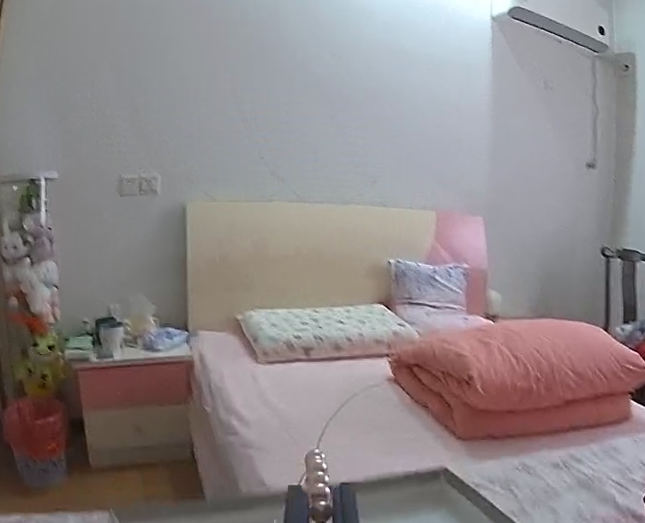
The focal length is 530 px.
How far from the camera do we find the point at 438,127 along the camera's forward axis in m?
2.553

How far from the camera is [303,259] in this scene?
230.9cm

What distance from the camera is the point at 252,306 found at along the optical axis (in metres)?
2.243

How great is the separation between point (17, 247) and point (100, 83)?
77.2 cm

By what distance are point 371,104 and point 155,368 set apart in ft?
5.017

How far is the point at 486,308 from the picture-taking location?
2569mm

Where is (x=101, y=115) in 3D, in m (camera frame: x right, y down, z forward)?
(-0.914, -0.655, 2.038)

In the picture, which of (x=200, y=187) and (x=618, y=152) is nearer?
(x=200, y=187)

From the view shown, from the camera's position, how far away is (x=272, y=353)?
6.030 feet

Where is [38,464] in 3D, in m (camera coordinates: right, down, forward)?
(-1.039, 0.688, 1.605)

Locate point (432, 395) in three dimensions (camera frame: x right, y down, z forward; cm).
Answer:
(32.6, 39.1, 149.8)

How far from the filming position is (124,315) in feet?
6.878

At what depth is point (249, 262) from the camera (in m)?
2.231

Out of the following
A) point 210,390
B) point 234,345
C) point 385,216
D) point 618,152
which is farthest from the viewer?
point 618,152

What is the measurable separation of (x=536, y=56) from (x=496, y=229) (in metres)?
1.088

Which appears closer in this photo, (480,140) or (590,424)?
(590,424)

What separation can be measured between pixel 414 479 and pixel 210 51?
6.971 ft

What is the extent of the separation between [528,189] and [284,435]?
2114 millimetres

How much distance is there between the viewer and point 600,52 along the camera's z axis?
111.42 inches

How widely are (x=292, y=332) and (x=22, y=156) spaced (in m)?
1.361

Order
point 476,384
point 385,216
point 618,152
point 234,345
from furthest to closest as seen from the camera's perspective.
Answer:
point 618,152
point 385,216
point 234,345
point 476,384

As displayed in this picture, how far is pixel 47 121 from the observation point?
6.428 feet

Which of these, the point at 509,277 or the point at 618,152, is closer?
the point at 509,277
